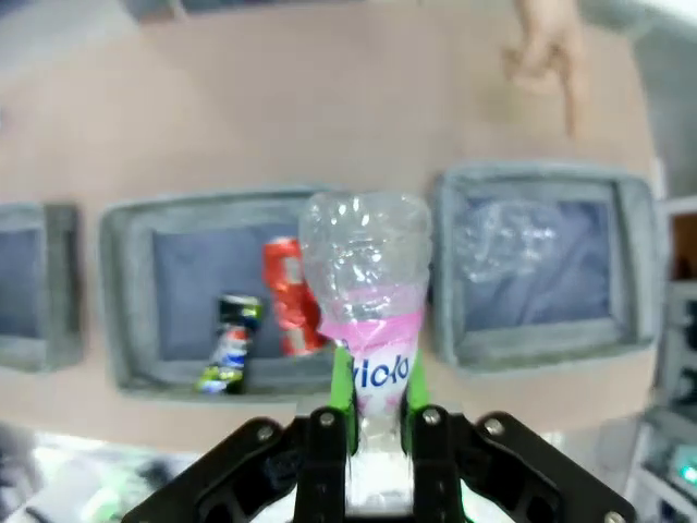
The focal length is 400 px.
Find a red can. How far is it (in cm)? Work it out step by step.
Pixel: (296, 307)
Edge pixels: (278, 237), (307, 354)
Size in the image = √((307 − 278)² + (354 − 237)²) = 121 px
Real size ≈ 12.4 cm
Distance from the camera = focal length × real size / size in the image = 400 × 12.4 / 121 = 41.0 cm
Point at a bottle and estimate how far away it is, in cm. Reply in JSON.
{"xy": [364, 242], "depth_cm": 12.0}
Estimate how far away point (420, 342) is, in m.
0.46
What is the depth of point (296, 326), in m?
0.41
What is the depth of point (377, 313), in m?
0.12
